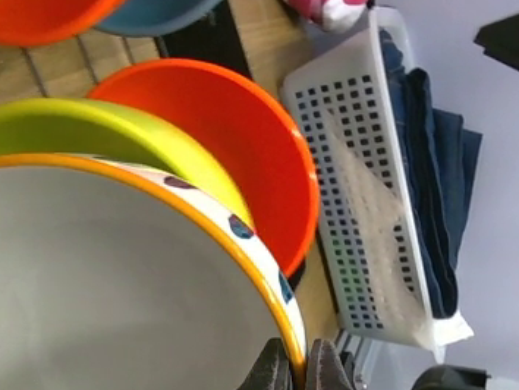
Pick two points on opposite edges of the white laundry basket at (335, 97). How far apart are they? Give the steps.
Real span ≈ 29.2 cm
Edges: (340, 44), (404, 343)
Span in pixels = √((404 - 340)² + (343 - 44)²) = 306 px
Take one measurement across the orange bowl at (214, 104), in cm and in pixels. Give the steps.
Real span ≈ 9.2 cm
Edges: (144, 63), (316, 219)
Span in pixels = √((316 - 144)² + (219 - 63)²) = 232 px
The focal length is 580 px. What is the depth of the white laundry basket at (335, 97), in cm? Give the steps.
Depth = focal length × real span / span in pixels = 580 × 29.2 / 306 = 55.3 cm
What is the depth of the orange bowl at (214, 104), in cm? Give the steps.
Depth = focal length × real span / span in pixels = 580 × 9.2 / 232 = 23.0 cm
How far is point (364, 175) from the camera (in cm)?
52.7
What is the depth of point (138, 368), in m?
0.163
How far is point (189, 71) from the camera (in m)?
0.227
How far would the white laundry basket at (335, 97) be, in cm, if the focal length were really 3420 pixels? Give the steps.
Depth = focal length × real span / span in pixels = 3420 × 29.2 / 306 = 326.4 cm
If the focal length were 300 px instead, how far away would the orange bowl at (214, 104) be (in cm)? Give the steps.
Depth = focal length × real span / span in pixels = 300 × 9.2 / 232 = 11.9 cm
